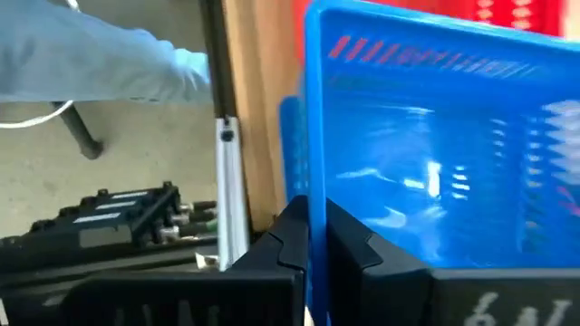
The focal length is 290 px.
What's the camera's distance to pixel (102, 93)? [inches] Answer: approximately 19.2in
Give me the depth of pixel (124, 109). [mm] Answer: approximately 1061mm
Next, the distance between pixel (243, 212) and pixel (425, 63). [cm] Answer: approximately 15.4cm
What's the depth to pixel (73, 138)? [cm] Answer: approximately 106.3cm
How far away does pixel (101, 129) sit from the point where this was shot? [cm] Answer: approximately 106.6cm
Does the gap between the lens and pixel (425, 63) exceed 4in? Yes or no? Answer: yes
